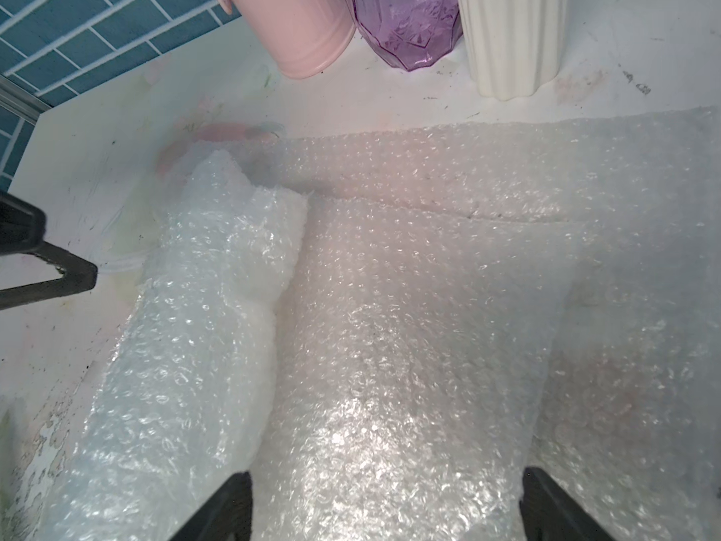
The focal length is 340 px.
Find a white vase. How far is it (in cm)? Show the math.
Pixel: (511, 11)
Edge pixels: (465, 39), (562, 39)
Apparent size = 562 - 465 = 97 px
True size ≈ 5.7 cm
Distance = focal length · true size / apparent size = 340 · 5.7 / 97 = 20.0 cm
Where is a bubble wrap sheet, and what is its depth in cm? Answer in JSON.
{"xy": [184, 398], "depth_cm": 17.3}
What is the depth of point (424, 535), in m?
0.173
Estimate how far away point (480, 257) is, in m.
0.206
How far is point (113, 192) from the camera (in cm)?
41.7
